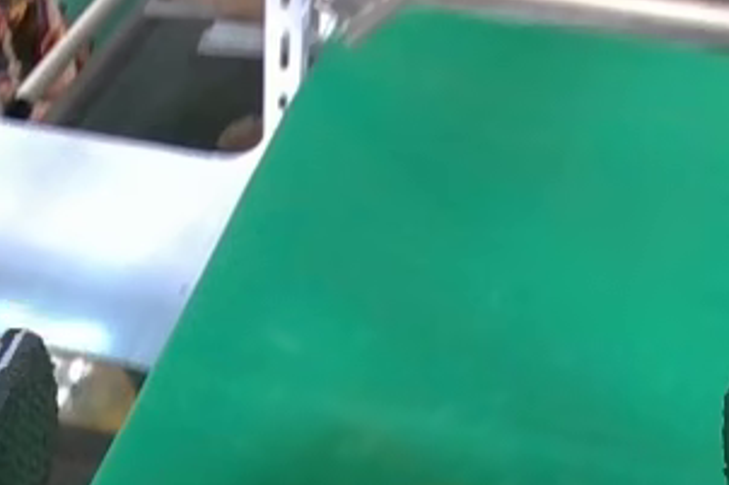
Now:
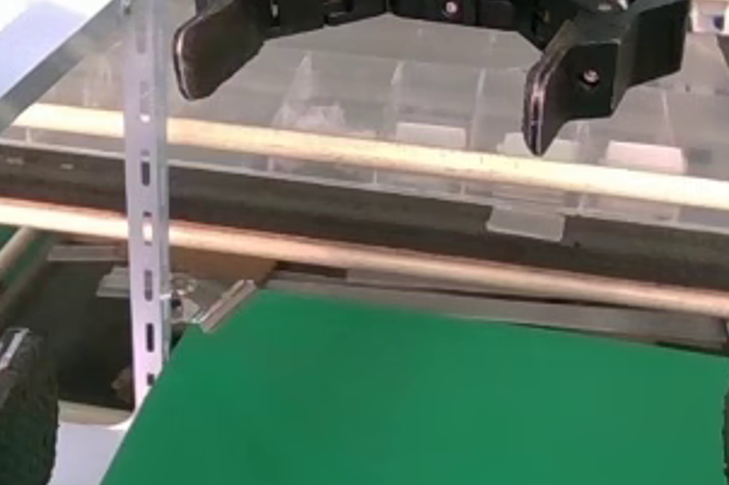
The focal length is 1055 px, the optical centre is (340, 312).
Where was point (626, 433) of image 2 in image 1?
out of view
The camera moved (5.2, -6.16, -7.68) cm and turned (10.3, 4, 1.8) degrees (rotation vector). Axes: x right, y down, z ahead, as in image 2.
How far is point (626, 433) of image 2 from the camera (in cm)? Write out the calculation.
Match in image 1: out of view, so can't triangulate
Estimated depth ≈ 70.3 cm
